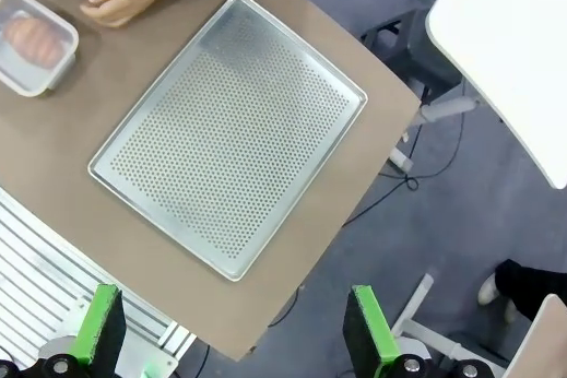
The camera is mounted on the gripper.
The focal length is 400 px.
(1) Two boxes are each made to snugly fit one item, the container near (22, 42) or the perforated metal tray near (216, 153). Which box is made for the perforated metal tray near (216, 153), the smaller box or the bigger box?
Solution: the bigger box
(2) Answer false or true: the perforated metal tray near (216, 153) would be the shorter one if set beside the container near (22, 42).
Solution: false
